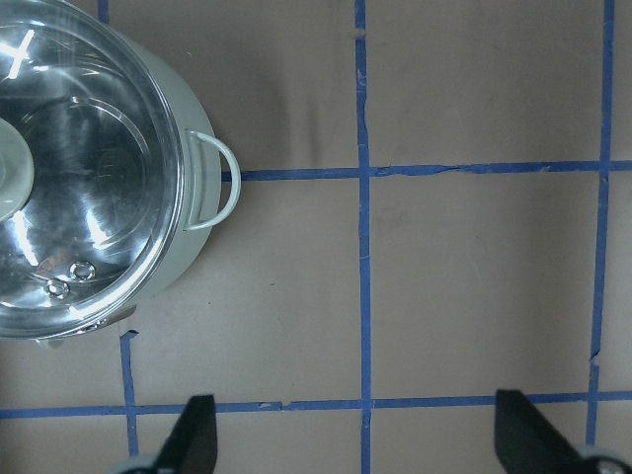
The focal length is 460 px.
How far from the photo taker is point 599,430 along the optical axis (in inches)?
18.94

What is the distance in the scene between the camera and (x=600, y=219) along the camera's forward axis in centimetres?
45.6

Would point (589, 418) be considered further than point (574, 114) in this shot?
Yes

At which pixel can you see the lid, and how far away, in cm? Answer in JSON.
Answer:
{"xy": [90, 167], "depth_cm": 41.3}

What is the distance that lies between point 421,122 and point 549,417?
334mm

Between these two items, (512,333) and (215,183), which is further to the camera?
(512,333)

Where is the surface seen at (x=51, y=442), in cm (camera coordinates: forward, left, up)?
(48.0, 28.0, -21.7)

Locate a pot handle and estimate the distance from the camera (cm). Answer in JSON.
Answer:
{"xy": [235, 182], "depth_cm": 33.3}

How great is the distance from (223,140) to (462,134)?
23.2 cm

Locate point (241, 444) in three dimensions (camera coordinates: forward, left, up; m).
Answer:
(0.482, 0.080, -0.218)

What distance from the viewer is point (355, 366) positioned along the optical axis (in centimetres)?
47.3

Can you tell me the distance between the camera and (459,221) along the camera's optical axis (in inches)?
17.96

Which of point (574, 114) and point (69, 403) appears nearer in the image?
point (574, 114)

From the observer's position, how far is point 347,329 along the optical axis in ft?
1.536

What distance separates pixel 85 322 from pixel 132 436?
0.215 metres

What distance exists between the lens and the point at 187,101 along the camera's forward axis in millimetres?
357

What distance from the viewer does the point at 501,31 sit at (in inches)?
17.16

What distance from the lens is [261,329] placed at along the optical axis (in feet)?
1.535

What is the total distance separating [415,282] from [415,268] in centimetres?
1.5
